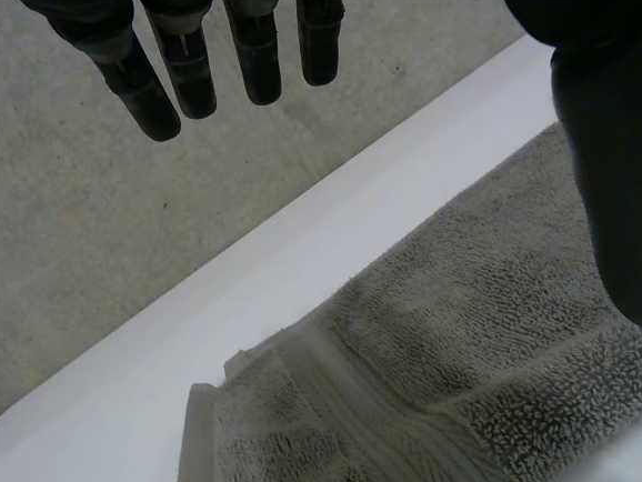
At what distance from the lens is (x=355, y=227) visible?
1.555 feet

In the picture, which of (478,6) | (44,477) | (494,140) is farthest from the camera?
(478,6)

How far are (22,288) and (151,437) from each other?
33.2 centimetres

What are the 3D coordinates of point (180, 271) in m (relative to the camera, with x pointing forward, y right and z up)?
(0.629, -0.201, -0.044)

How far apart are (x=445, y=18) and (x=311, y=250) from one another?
50.0 cm

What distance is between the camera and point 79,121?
0.553m

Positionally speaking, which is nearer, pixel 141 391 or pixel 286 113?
pixel 141 391

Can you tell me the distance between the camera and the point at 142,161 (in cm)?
58.8

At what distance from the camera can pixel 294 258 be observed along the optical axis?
0.493 metres

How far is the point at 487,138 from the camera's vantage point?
1.563ft

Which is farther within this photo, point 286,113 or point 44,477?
point 286,113

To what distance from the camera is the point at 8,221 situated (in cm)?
54.3

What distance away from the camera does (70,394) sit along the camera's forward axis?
505mm

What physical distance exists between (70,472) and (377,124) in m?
0.595

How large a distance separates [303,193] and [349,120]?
0.139 meters

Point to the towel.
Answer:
[465, 367]

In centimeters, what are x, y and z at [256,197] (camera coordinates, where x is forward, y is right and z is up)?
(65.3, -9.6, 6.5)

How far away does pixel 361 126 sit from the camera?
0.698m
